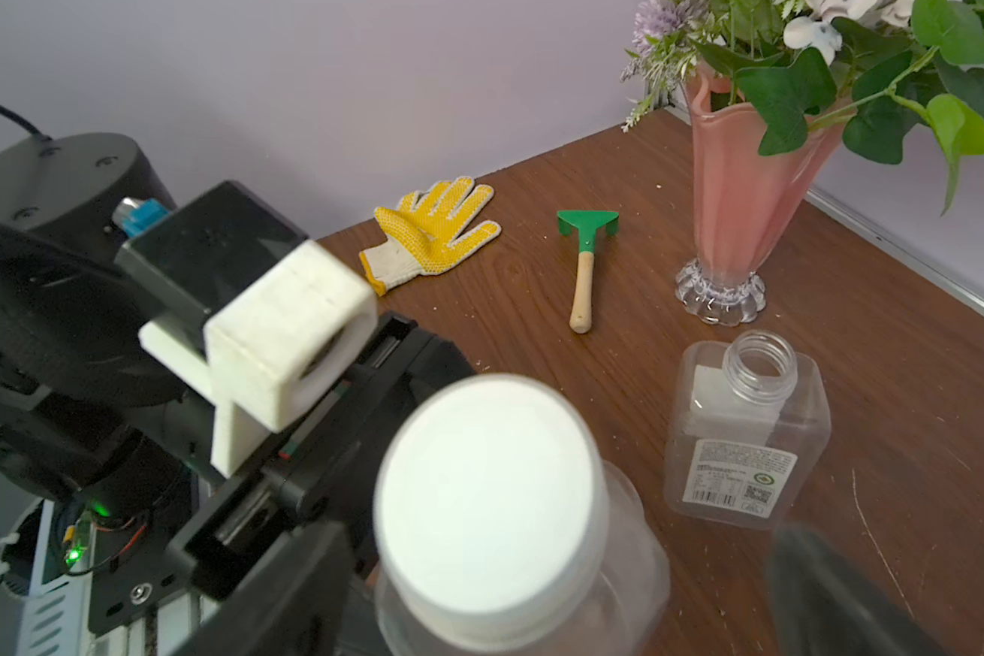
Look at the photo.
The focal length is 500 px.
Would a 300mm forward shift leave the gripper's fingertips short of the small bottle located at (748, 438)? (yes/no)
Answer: no
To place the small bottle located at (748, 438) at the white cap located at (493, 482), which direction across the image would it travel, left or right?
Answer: left
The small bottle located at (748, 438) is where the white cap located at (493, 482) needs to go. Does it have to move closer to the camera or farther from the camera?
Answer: farther
